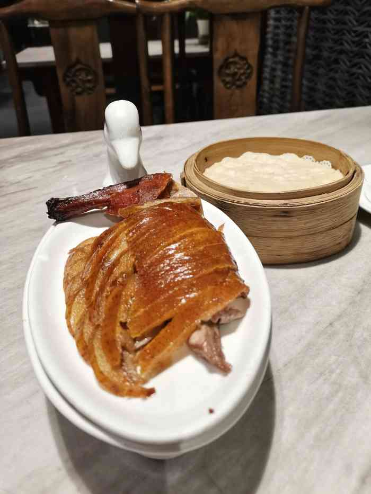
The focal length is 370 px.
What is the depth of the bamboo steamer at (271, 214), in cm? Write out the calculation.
Opposite edges: (181, 182), (363, 182)
True size ≈ 21.1 cm
Apparent size = 363 − 181 = 182 px
Distance from the camera = focal length × true size / apparent size = 370 × 21.1 / 182 = 42.9 cm
